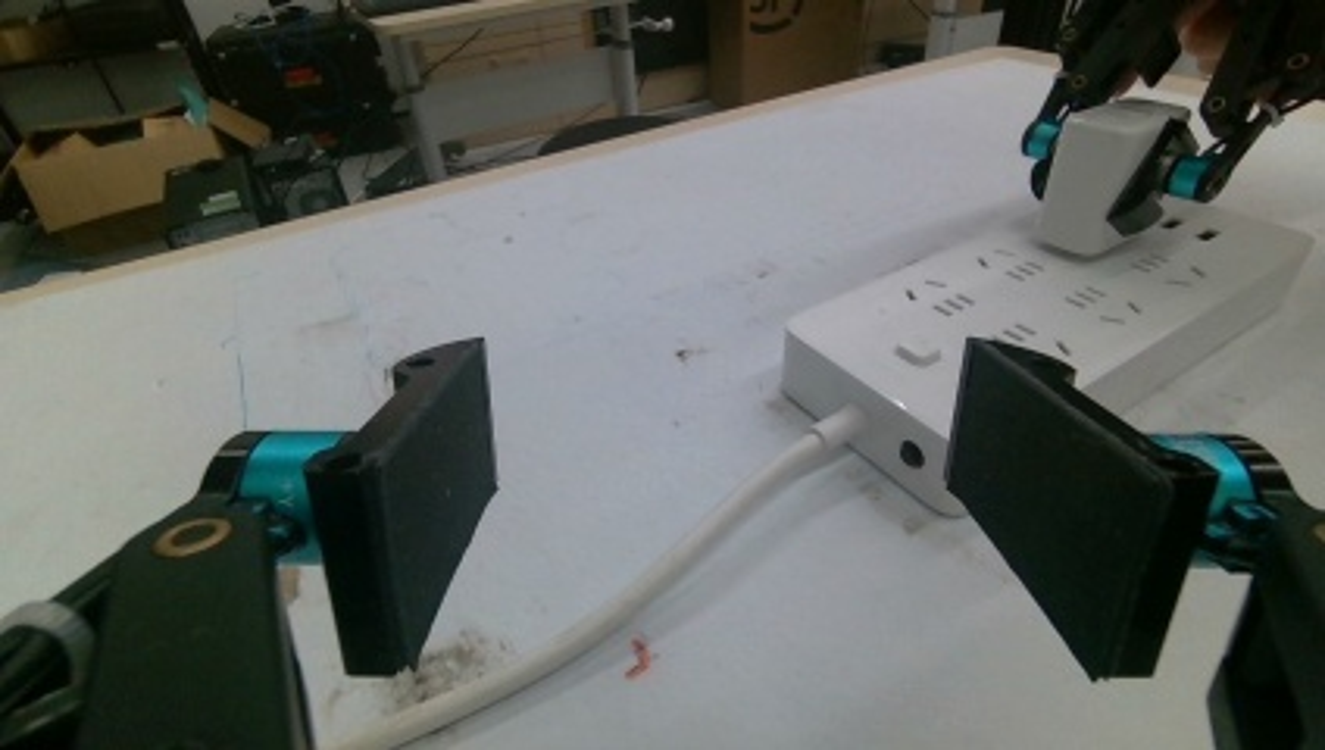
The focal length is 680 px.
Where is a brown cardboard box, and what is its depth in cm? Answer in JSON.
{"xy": [785, 42], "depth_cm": 255.7}
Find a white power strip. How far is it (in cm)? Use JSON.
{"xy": [1132, 310], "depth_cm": 24.3}
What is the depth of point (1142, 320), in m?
0.238
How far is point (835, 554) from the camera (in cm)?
20.5
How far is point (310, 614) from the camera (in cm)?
20.1
